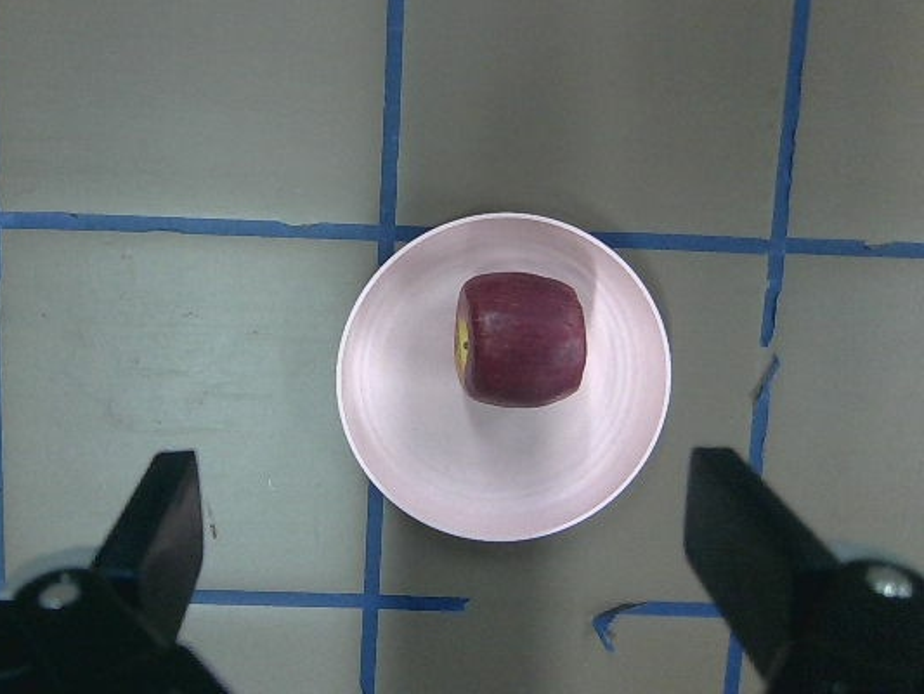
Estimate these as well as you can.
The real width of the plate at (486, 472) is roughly 0.194 m.
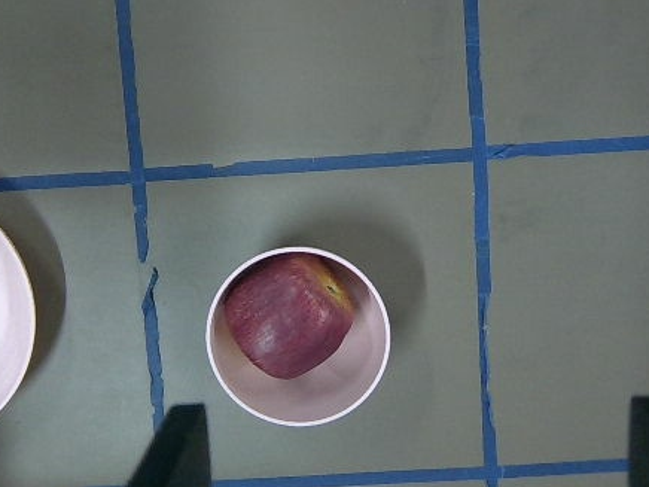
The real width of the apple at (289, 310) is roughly 0.079 m.
